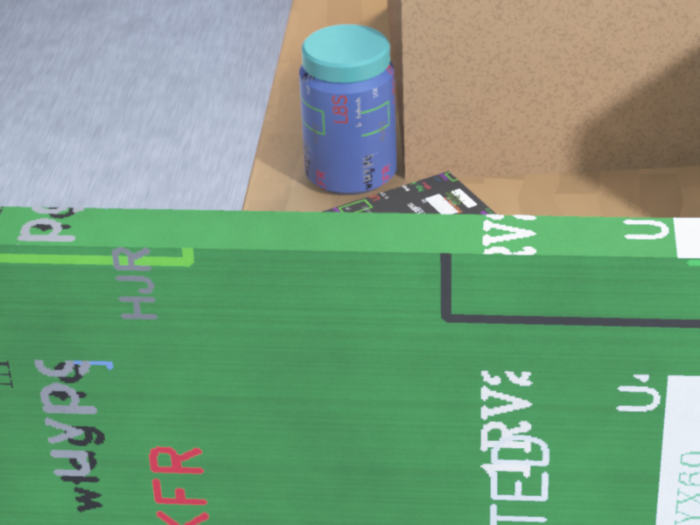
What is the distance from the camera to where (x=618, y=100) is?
121.9cm

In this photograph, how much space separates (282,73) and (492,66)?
0.230 m

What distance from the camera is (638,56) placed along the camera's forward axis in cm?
120.0

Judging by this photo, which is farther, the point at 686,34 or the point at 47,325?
the point at 686,34

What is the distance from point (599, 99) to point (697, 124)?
2.81 inches

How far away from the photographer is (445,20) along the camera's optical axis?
1.180 m

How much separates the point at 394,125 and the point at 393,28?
0.471 feet

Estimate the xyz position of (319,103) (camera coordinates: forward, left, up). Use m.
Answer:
(1.195, 0.020, 0.104)

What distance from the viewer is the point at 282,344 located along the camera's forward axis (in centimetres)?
53.8

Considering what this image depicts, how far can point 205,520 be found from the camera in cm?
58.2

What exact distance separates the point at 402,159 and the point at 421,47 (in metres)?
0.106

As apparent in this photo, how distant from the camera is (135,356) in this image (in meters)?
0.546

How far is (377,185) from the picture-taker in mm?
1231

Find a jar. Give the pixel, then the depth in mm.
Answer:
(347, 109), 1191 mm

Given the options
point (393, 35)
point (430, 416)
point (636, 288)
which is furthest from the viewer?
point (393, 35)

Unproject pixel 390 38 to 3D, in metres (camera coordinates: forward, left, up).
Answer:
(1.413, -0.032, 0.174)

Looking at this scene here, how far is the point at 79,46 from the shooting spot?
285.6 centimetres

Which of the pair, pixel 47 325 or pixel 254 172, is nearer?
pixel 47 325
